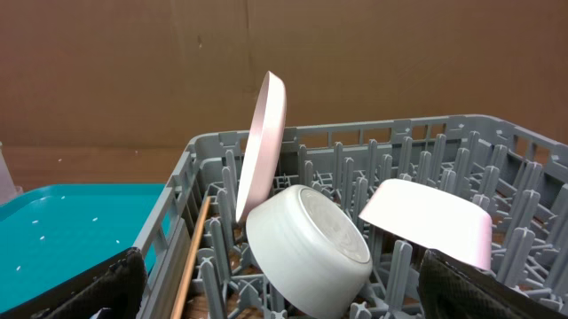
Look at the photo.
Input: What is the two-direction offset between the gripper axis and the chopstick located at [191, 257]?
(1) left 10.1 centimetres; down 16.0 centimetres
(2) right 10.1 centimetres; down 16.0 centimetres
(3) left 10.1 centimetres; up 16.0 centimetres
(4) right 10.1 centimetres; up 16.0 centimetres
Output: (1)
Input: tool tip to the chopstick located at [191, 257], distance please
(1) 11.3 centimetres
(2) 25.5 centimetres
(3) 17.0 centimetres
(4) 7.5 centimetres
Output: (2)
